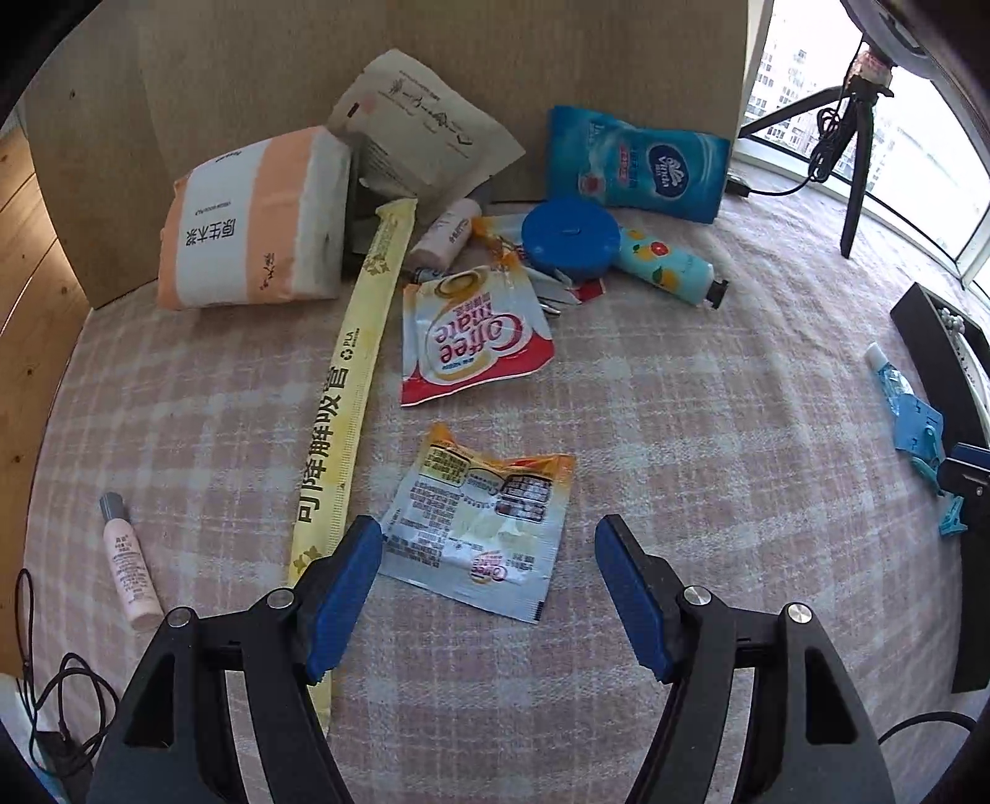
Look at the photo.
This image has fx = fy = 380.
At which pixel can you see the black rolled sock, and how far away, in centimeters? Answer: I can't see the black rolled sock here.
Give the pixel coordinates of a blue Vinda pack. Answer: [637, 164]
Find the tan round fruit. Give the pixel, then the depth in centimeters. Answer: The camera can't see the tan round fruit from here.
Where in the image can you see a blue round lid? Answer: [570, 238]
